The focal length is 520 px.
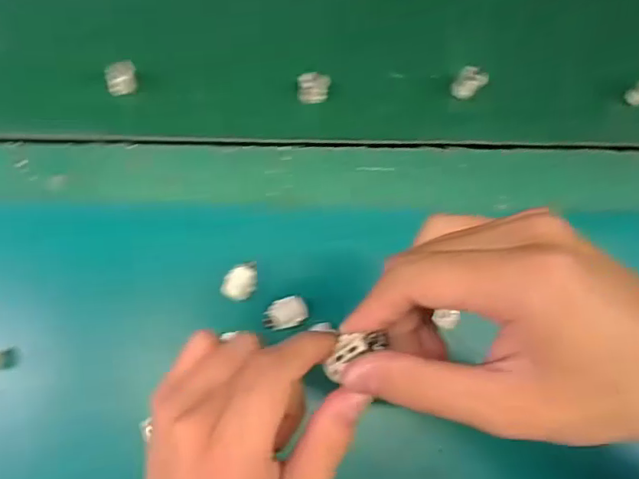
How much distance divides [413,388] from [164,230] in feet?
0.870

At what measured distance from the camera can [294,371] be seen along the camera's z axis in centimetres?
20.9

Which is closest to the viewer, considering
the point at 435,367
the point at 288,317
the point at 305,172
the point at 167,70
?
the point at 435,367

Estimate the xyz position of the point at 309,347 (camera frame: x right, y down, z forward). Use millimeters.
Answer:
(-5, 46, 219)

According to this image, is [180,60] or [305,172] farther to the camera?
[180,60]

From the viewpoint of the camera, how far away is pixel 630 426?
0.208 metres

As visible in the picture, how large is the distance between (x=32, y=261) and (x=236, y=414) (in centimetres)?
29.7

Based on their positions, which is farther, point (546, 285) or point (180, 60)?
point (180, 60)

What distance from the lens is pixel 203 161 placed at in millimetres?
396

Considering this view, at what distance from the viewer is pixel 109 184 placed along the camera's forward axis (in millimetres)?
387

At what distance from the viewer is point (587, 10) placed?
971 mm

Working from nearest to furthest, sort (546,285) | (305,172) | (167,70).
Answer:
(546,285) → (305,172) → (167,70)

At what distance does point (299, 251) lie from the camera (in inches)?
15.77

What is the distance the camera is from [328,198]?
0.396 metres

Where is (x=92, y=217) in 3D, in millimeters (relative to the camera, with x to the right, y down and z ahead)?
(-181, -17, 396)

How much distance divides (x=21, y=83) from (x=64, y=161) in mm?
74

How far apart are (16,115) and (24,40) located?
5.6 centimetres

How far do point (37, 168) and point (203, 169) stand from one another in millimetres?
126

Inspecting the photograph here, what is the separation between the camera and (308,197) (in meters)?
0.398

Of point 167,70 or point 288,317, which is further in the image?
point 167,70

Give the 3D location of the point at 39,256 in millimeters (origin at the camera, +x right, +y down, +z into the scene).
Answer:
(-232, 14, 402)

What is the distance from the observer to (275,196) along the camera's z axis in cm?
39.9
